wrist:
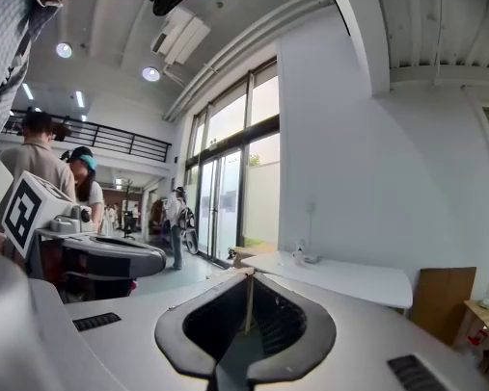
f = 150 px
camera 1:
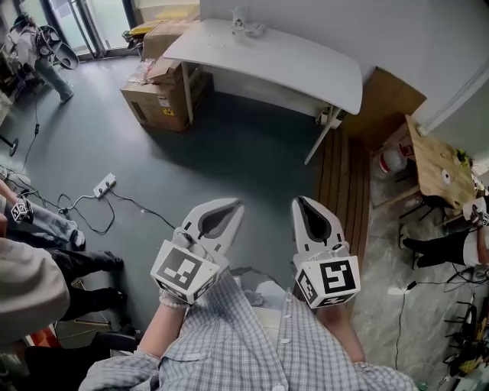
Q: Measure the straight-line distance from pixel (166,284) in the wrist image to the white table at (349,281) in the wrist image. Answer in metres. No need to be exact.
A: 2.2 m
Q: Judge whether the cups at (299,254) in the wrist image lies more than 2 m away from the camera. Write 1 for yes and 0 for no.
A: 0
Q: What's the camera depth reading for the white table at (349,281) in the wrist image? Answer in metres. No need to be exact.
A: Around 0.7 m.
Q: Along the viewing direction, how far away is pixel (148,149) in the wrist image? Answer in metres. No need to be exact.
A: 4.3 m.
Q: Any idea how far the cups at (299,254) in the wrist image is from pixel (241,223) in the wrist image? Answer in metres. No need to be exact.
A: ~1.5 m
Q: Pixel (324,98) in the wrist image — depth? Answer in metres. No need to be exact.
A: That's 1.4 m.
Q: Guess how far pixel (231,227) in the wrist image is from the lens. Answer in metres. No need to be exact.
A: It's roughly 2.6 m from the lens.
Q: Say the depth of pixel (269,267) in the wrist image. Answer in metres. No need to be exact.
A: About 1.0 m from the camera.
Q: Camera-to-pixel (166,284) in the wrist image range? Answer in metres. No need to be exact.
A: I'd say 1.8 m.
